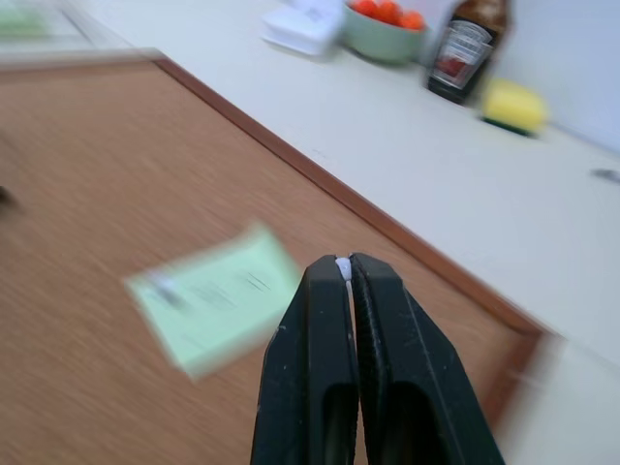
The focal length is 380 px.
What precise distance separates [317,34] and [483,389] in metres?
0.460

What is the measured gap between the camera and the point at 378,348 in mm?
66

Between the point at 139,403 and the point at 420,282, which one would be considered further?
the point at 420,282

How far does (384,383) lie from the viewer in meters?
0.061

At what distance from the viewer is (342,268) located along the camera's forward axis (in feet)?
0.294

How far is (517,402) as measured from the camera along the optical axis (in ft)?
0.544

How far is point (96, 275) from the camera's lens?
16.4 centimetres

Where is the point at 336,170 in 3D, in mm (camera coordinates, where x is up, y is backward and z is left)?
(49, -296, -26)

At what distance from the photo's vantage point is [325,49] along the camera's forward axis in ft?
1.660

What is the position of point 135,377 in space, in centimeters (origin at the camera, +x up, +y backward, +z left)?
(-5.2, -13.5, 6.1)

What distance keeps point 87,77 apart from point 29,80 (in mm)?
40

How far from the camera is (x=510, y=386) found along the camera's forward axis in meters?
0.168

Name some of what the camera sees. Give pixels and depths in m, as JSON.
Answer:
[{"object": "pin", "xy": [341, 264], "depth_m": 0.092}]

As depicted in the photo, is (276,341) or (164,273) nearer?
(276,341)

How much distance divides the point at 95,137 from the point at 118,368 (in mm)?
164

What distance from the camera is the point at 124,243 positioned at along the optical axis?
0.592 ft

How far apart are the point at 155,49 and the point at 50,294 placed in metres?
0.324

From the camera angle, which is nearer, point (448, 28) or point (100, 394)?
point (100, 394)
